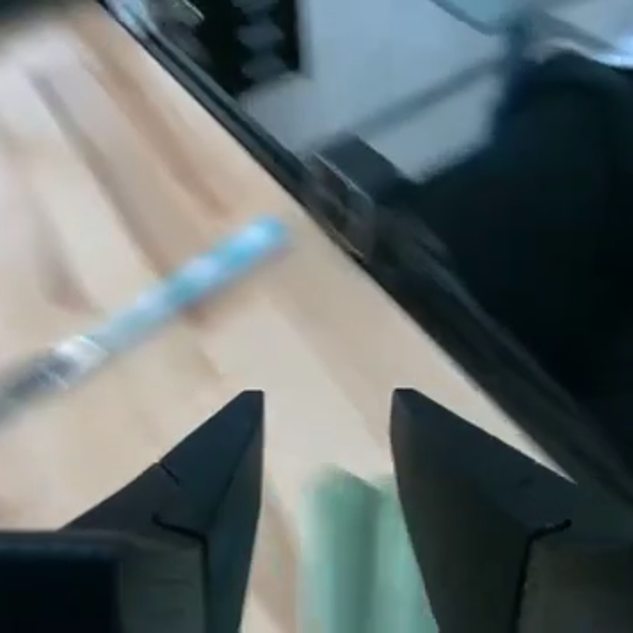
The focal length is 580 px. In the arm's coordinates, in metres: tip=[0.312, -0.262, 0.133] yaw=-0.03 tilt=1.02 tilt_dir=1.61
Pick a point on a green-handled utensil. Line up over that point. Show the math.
Green-handled utensil: pixel (351, 544)
Where the gripper would land: (350, 591)
Error right in the image ≈ 0.001 m
Error up in the image ≈ 0.017 m
Image right, in the arm's axes = (cos(yaw), sin(yaw)) = (cos(-0.03), sin(-0.03)) = (1.000, -0.030)
Image up, in the arm's axes = (-sin(yaw), cos(yaw)) = (0.030, 1.000)
Move = error right × image right + error up × image up = 0.001 × (1.000, -0.030) + 0.017 × (0.030, 1.000) = (0.002, 0.017) m
Goal = tip + move = (0.312, -0.262) + (0.002, 0.017) = (0.314, -0.245) m
Length of the move = √(0.002² + 0.017²) = 0.017 m
Already lined up (within 0.02 m)? 0.017 < 0.02, so yes
